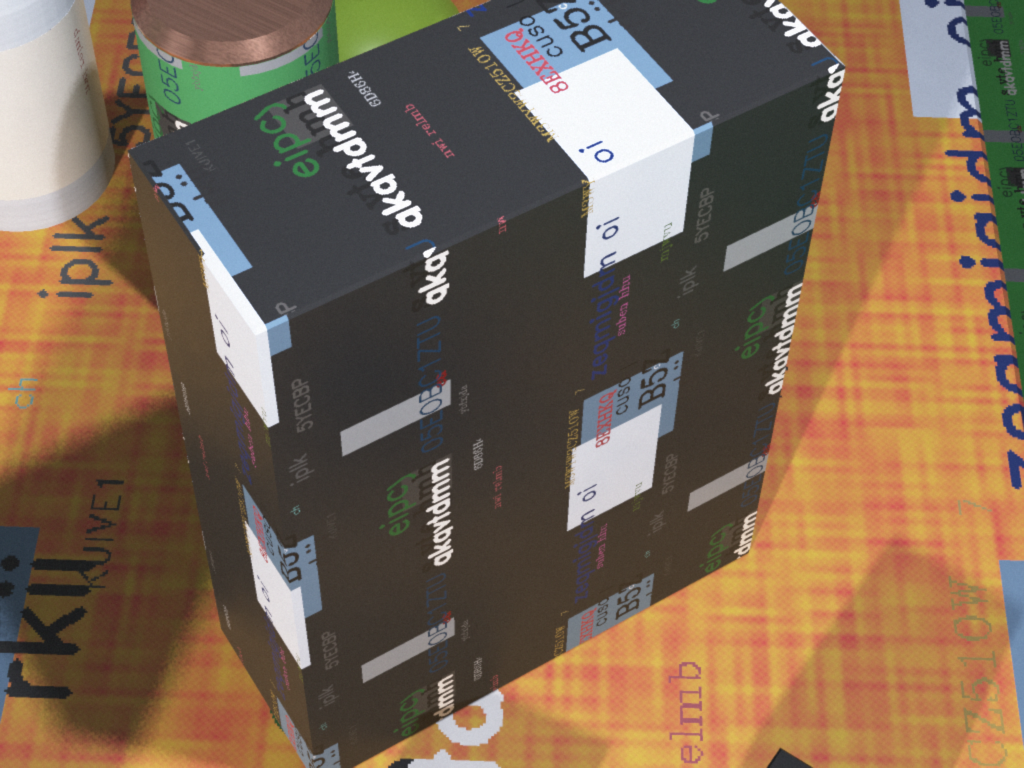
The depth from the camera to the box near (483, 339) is 0.431m.
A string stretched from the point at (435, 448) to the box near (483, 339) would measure 0.033m.
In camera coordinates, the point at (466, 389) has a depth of 0.442m.
